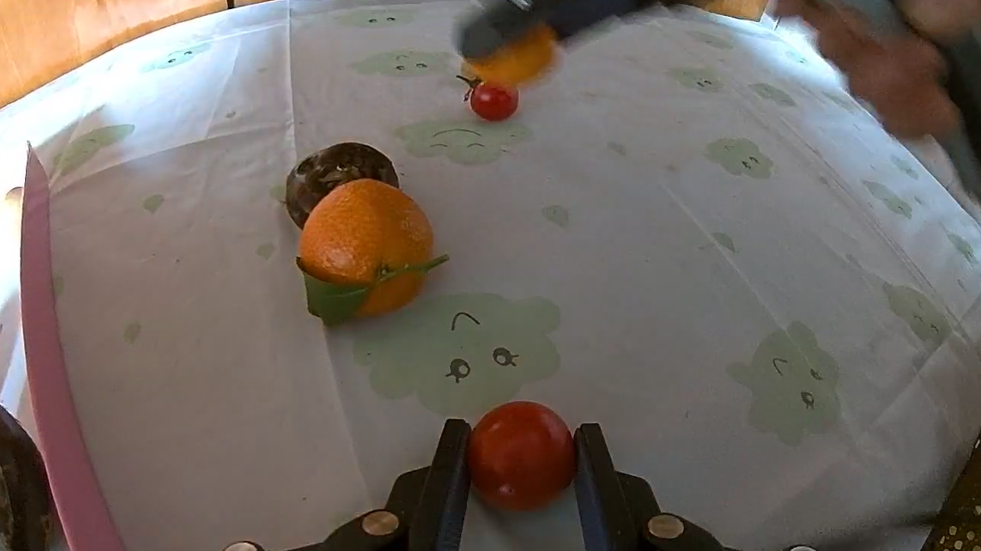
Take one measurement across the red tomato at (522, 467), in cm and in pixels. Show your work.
True size ≈ 2.7 cm
Edge pixels: (513, 401), (529, 509)
Size in pixels = √((529 − 513)² + (509 − 401)²) = 109 px
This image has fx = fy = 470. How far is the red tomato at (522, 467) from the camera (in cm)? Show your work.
Distance from the camera = focal length × true size / size in pixels = 470 × 2.7 / 109 = 11.6 cm
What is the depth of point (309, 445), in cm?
11.6
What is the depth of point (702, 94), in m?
0.318
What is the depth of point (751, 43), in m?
0.479
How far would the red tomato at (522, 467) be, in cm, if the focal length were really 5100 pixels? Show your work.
Distance from the camera = focal length × true size / size in pixels = 5100 × 2.7 / 109 = 126.3 cm
